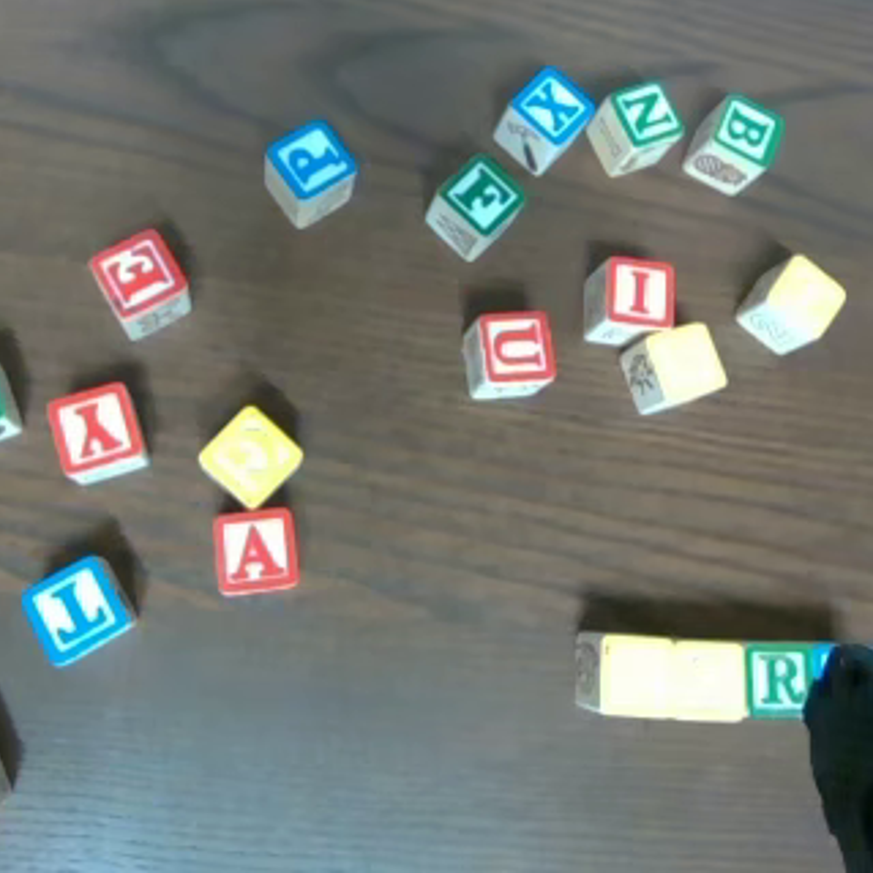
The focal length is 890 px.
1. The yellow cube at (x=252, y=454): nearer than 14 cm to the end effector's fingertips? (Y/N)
N
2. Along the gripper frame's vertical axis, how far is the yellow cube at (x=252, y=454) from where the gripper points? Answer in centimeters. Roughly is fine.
Move the gripper 10 cm down.
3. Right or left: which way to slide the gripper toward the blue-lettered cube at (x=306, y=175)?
My answer: left.
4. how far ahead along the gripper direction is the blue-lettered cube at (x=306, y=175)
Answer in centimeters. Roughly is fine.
About 30 cm.
